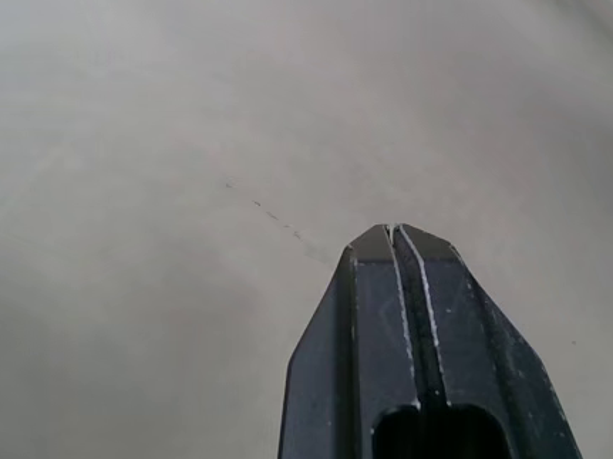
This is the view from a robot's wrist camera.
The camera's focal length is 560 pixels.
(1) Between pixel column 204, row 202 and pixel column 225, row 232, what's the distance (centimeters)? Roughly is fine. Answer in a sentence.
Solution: The real-world distance between pixel column 204, row 202 and pixel column 225, row 232 is approximately 1 centimeter.
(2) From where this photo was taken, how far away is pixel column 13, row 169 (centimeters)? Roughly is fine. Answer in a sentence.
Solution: From the viewpoint of this photo, pixel column 13, row 169 is 15 centimeters away.
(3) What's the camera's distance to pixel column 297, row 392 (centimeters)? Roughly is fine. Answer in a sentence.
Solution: Pixel column 297, row 392 sits 6 centimeters from the camera.
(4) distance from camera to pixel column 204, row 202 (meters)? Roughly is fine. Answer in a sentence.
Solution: From where the picture was taken, pixel column 204, row 202 is about 0.17 meters away.
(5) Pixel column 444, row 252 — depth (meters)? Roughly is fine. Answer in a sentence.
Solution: From where the picture was taken, pixel column 444, row 252 is about 0.08 meters away.
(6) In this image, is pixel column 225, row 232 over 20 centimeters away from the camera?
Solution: No.
